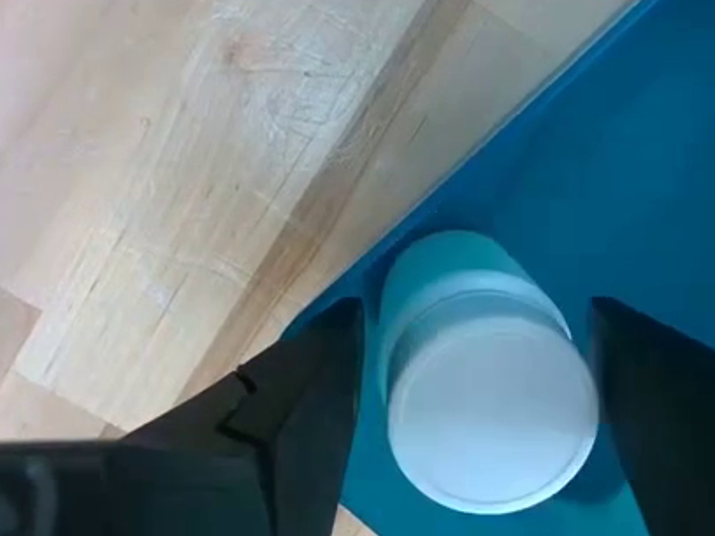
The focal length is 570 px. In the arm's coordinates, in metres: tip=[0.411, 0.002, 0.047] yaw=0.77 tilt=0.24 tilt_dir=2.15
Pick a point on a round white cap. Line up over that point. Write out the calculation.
Round white cap: pixel (487, 392)
Spot straight below the gripper: (487, 328)
Gap right in the picture ≈ -0.005 m
Gap up in the picture ≈ 0.001 m
Picture right, in the arm's axes = (cos(yaw), sin(yaw)) = (cos(0.77), sin(0.77)) = (0.718, 0.696)
Picture up, in the arm's axes = (-sin(yaw), cos(yaw)) = (-0.696, 0.718)
Move = gap right × picture right + gap up × picture up = -0.005 × (0.718, 0.696) + 0.001 × (-0.696, 0.718) = (-0.004, -0.003) m
Target = tip + move = (0.411, 0.002) + (-0.004, -0.003) = (0.407, -0.001) m
Length of the move = √((-0.004)² + (-0.003)²) = 0.005 m
Lined up before the move (within 0.02 m)? 0.005 < 0.02, so yes
